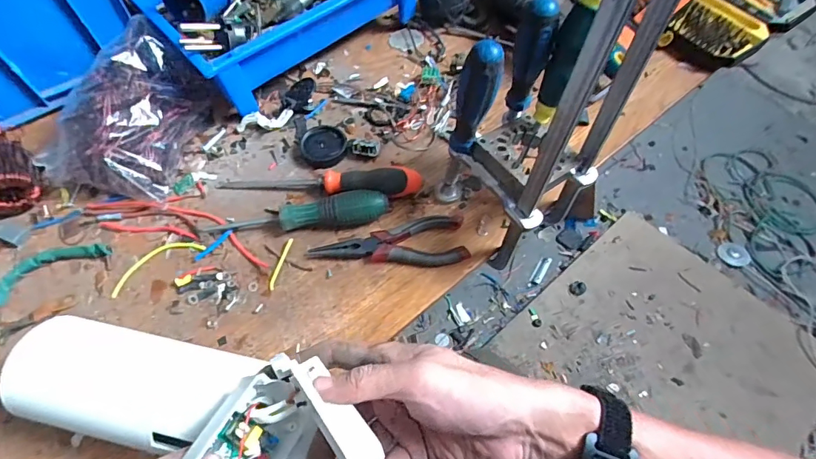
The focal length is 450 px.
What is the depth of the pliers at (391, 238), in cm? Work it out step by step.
Edges: (310, 249), (459, 228)
True span across the line of sight: about 15.1 cm
Apparent span = sqrt((459 - 310)^2 + (249 - 228)^2) = 150 px
Depth = focal length * true span / apparent span = 450 * 15.1 / 150 = 45.3 cm
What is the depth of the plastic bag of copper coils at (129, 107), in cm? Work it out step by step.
Edges: (146, 18), (51, 181)
True span across the line of sight: about 21.1 cm
Apparent span = sqrt((146 - 51)^2 + (181 - 18)^2) = 189 px
Depth = focal length * true span / apparent span = 450 * 21.1 / 189 = 50.2 cm
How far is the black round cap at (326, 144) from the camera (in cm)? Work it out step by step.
Edges: (298, 147), (348, 147)
True span across the line of sight: about 5.8 cm
Apparent span = 348 - 298 = 50 px
Depth = focal length * true span / apparent span = 450 * 5.8 / 50 = 52.2 cm
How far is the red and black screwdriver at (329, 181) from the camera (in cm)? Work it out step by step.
Edges: (218, 183), (422, 183)
True span across the line of sight: about 21.8 cm
Apparent span = 422 - 218 = 204 px
Depth = focal length * true span / apparent span = 450 * 21.8 / 204 = 48.1 cm
